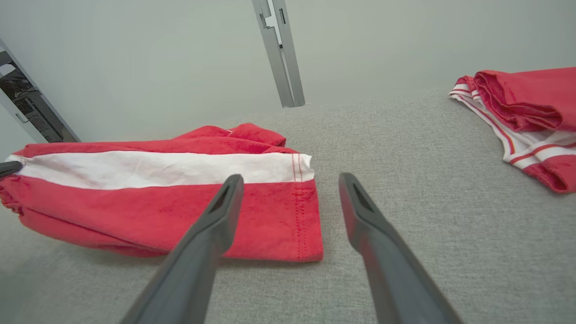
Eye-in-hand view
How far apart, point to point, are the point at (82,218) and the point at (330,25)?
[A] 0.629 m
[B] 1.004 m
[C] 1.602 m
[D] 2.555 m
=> A
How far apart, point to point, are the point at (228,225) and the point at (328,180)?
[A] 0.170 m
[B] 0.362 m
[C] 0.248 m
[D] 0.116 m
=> A
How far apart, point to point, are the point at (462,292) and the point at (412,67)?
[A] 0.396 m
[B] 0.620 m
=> B
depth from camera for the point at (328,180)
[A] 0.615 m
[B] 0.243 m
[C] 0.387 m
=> B
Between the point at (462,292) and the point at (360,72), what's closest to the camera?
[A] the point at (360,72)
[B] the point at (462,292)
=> B
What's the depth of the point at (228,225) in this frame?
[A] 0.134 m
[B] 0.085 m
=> B
